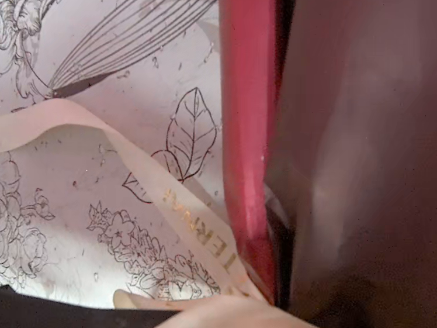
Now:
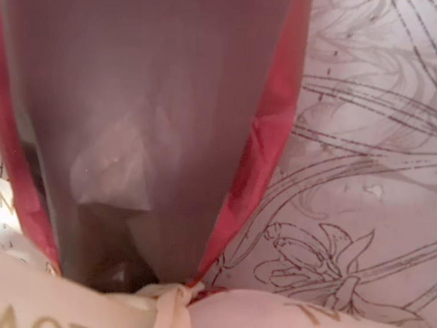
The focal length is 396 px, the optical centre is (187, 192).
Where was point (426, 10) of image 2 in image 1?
out of view
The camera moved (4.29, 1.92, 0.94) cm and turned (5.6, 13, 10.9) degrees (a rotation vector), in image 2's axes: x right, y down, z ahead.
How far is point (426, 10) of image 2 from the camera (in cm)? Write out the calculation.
In image 1: out of view, so can't triangulate
Depth ≈ 12.4 cm
